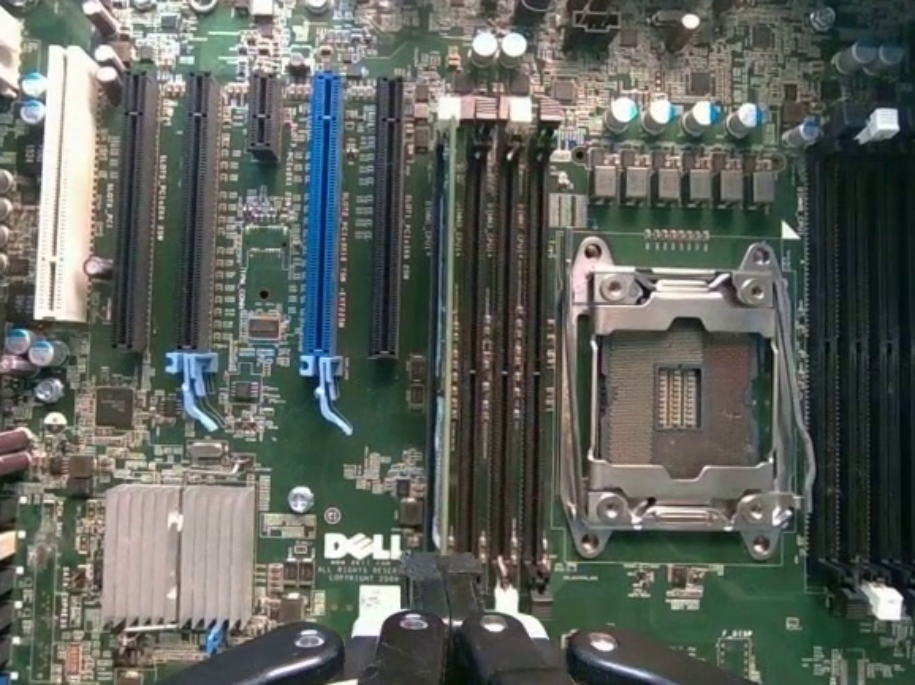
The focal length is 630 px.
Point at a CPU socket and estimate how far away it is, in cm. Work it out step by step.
Position in the image: (678, 386)
Edges: (677, 530), (679, 269)
Apparent size = √((679 − 677)² + (530 − 269)²) = 261 px
Physical size ≈ 8.4 cm
Distance from the camera = focal length × physical size ÷ apparent size = 630 × 8.4 ÷ 261 = 20.3 cm
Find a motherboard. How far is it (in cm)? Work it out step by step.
Position in the image: (383, 268)
Edges: (8, 325), (820, 325)
Apparent size = 820 − 8 = 812 px
Physical size ≈ 26.8 cm
Distance from the camera = focal length × physical size ÷ apparent size = 630 × 26.8 ÷ 812 = 20.8 cm
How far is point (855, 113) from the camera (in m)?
0.195
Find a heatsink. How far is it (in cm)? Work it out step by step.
Position in the image: (179, 544)
Edges: (105, 553), (253, 558)
Apparent size = √((253 − 105)² + (558 − 553)²) = 148 px
Physical size ≈ 4.5 cm
Distance from the camera = focal length × physical size ÷ apparent size = 630 × 4.5 ÷ 148 = 19.2 cm
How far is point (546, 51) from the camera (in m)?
0.210
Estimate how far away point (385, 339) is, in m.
0.197
